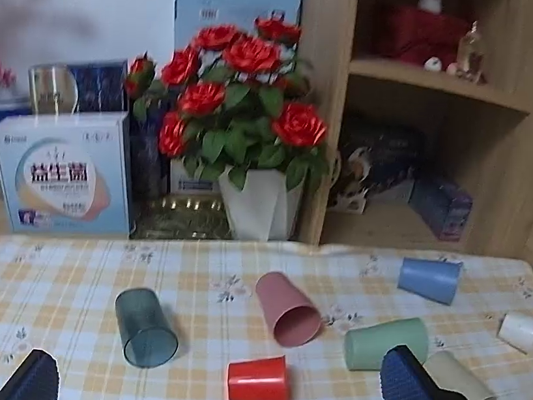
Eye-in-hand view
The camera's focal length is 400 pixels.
Q: From the camera's view, does the box located at column 62, row 168 sit to the right or to the left of the red cup located at column 253, row 383?
A: left
Q: Judging by the photo, is the box located at column 62, row 168 more to the left or more to the right than the translucent brown-pink cup located at column 297, row 324?
A: left
Q: Does the translucent brown-pink cup located at column 297, row 324 measure less than 9.8 cm in width?
A: Yes
